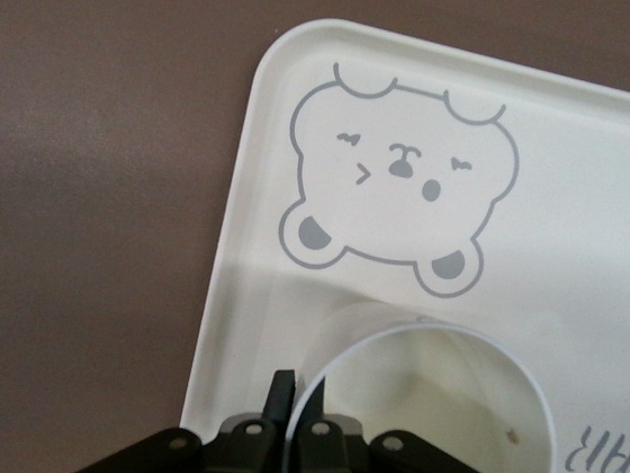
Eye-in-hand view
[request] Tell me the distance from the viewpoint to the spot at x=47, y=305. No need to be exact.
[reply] 200 mm
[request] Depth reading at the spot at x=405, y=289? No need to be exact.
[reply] 197 mm
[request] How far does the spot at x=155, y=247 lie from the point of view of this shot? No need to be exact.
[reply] 199 mm
